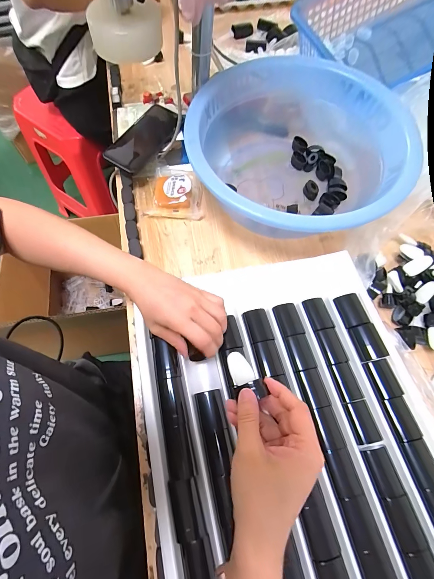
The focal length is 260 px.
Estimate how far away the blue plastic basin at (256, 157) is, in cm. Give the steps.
Endpoints: (185, 145), (422, 145)
Physical span ≈ 40.4 cm
Apparent span = 422 − 185 = 237 px
Distance from the camera = focal length × physical span / apparent span = 260 × 40.4 / 237 = 44.3 cm
